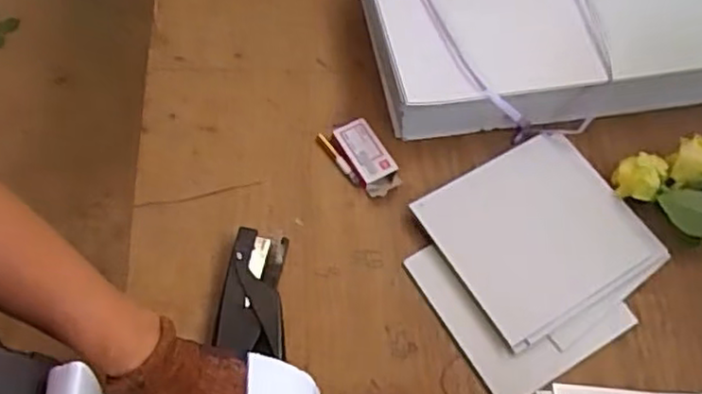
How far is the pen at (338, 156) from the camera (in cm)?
67.7
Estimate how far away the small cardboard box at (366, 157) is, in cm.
66.8
